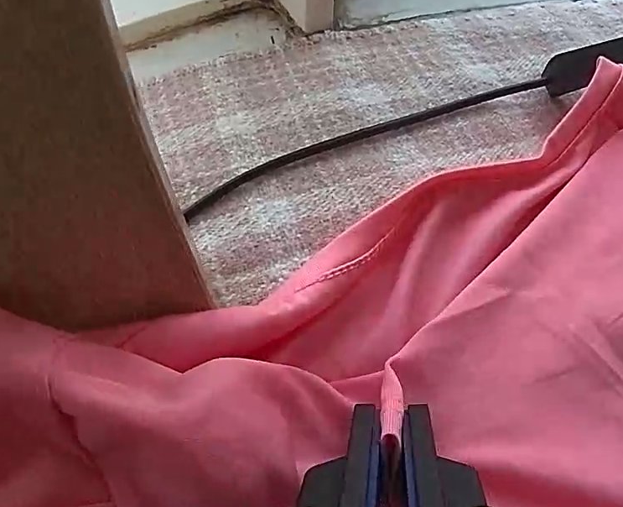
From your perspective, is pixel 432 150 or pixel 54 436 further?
pixel 432 150

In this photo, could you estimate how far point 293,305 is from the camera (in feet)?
0.491

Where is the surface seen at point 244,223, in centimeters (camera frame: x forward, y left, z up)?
(21.0, 2.8, 1.2)

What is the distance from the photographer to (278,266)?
19.9cm

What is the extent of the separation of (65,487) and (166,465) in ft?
0.127

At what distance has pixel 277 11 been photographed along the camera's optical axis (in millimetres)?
278

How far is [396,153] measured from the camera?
0.225m

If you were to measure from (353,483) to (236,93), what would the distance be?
0.207m

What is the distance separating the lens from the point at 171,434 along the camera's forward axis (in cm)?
11.4

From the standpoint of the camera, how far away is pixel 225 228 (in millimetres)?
209

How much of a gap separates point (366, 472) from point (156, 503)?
6.0 cm

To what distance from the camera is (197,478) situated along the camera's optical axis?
11.3cm

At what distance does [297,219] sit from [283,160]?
30 mm

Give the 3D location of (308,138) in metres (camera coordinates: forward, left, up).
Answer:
(0.233, 0.002, 0.052)

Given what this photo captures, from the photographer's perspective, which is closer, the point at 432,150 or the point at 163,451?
the point at 163,451

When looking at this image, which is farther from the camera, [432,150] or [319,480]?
[432,150]

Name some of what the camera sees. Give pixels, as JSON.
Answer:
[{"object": "pink garment", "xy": [567, 320]}]

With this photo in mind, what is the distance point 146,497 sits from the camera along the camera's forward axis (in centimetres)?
11.5
